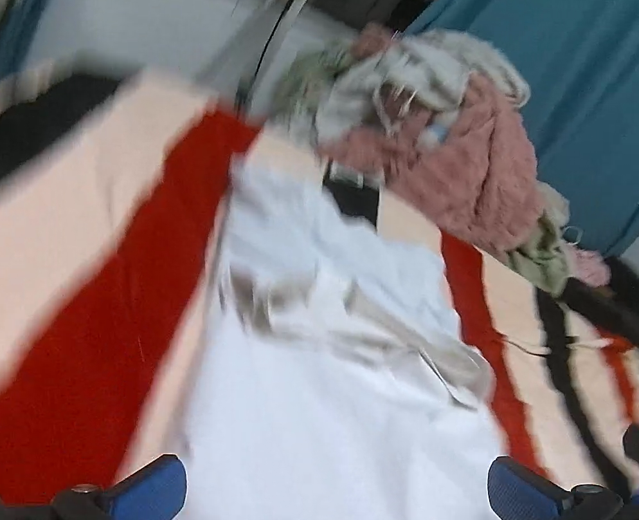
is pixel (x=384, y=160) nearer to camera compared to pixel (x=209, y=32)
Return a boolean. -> true
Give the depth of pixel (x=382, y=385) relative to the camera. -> 36cm
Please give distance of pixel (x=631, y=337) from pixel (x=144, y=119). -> 153cm
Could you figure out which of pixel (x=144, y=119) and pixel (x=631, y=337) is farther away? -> pixel (x=631, y=337)
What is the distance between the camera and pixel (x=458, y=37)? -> 139cm
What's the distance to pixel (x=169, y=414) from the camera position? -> 25cm
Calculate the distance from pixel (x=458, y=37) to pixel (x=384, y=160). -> 54cm
